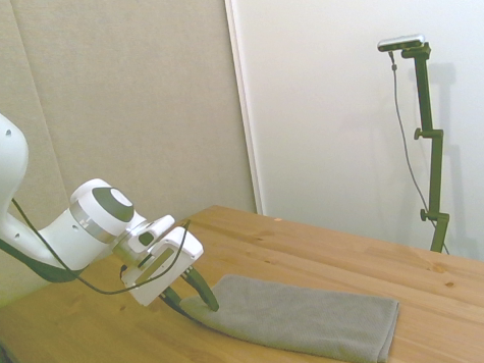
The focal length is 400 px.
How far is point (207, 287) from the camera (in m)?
0.784
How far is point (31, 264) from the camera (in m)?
0.636
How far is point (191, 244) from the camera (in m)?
0.752
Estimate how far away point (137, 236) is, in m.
0.753
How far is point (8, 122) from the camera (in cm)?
52.5
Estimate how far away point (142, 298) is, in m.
0.819
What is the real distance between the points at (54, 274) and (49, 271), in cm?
1.0
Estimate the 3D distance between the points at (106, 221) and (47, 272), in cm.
12.0
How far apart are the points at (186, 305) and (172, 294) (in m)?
0.037
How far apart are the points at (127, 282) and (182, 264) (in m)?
0.150
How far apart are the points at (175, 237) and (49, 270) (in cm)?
20.8
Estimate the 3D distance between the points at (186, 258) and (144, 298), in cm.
15.6
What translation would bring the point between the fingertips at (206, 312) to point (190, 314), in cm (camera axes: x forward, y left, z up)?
1.0, 3.4, -0.8
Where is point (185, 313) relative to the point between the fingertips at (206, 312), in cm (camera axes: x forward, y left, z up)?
0.5, 4.2, -0.4
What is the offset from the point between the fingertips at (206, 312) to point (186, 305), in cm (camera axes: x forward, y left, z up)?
2.0, 4.3, 0.7
